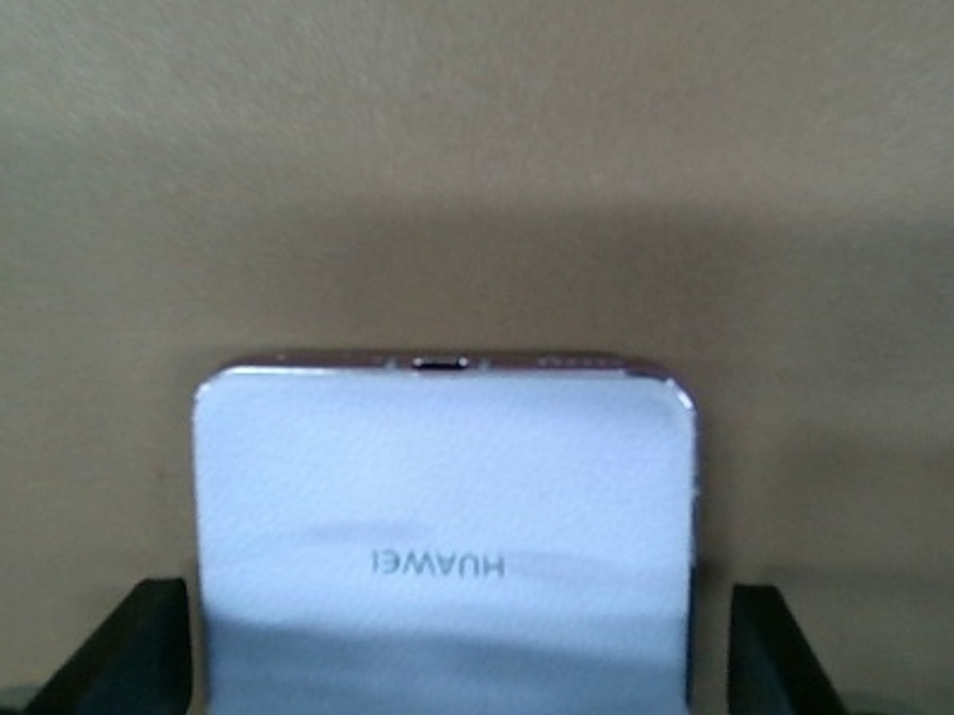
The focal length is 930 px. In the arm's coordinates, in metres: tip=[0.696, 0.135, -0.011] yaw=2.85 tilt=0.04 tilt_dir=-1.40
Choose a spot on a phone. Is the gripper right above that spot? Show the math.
Phone: at (441, 603)
Where the gripper would land: (468, 608)
Error right in the image ≈ -0.002 m
Error up in the image ≈ 0.012 m
Image right, in the arm's axes = (cos(yaw), sin(yaw)) = (cos(2.85), sin(2.85)) = (-0.958, 0.287)
Image up, in the arm's axes = (-sin(yaw), cos(yaw)) = (-0.287, -0.958)
Move = error right × image right + error up × image up = -0.002 × (-0.958, 0.287) + 0.012 × (-0.287, -0.958) = (-0.002, -0.012) m
Target = tip + move = (0.696, 0.135) + (-0.002, -0.012) = (0.694, 0.123) m
Distance to move = √((-0.002)² + (-0.012)²) = 0.012 m
Lined up (within 0.02 m)? 0.012 < 0.02, so yes
